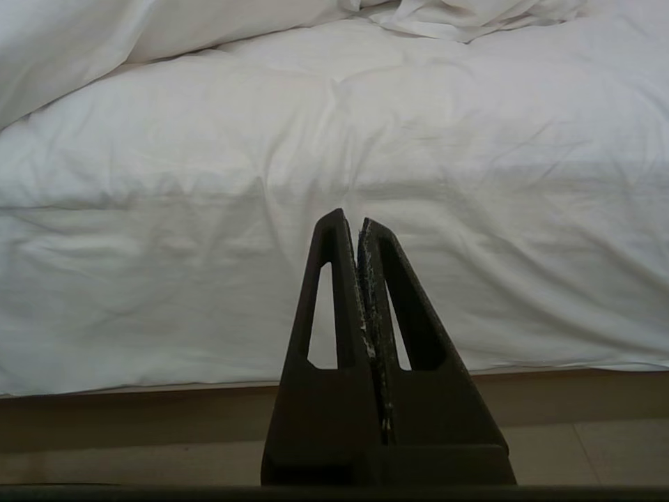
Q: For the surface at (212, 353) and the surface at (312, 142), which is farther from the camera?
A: the surface at (212, 353)
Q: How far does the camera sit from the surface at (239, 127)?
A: 36.5 cm
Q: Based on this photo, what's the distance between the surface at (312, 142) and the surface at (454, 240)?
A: 14.0 cm
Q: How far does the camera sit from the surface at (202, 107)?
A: 37.5 cm
